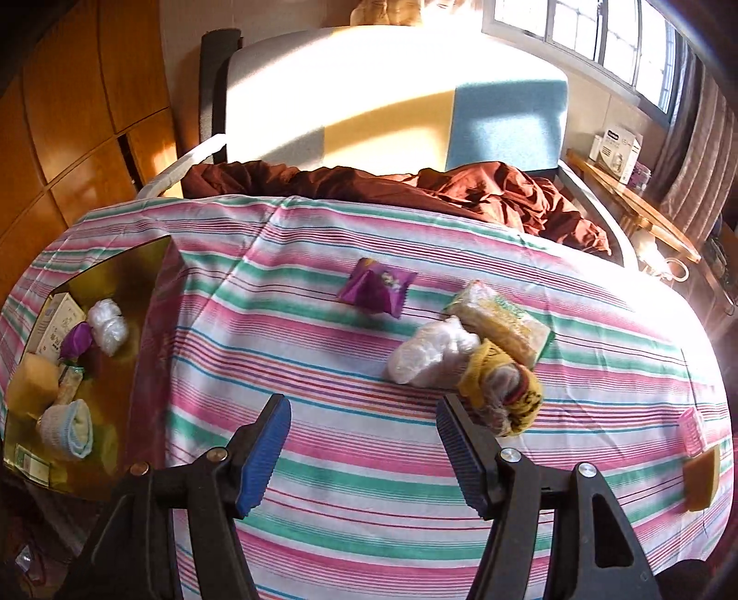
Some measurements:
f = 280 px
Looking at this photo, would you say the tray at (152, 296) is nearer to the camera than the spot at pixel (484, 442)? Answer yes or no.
no

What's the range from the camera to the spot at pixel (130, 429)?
13.4 cm

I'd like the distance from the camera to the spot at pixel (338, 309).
26.1 cm

